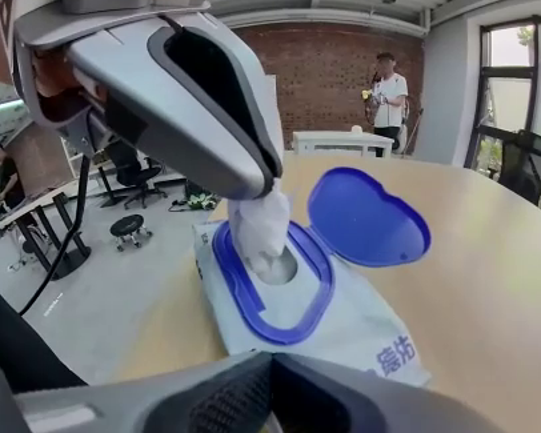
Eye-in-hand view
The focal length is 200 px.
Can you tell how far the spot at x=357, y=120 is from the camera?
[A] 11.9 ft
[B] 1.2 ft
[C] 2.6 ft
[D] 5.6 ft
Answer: [A] 11.9 ft
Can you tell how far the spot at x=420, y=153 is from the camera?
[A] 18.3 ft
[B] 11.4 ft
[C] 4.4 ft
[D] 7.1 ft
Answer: [B] 11.4 ft
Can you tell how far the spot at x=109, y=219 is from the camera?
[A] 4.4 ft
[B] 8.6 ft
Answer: [B] 8.6 ft
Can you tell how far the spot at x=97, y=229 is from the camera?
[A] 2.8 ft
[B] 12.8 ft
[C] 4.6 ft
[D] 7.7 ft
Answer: [D] 7.7 ft
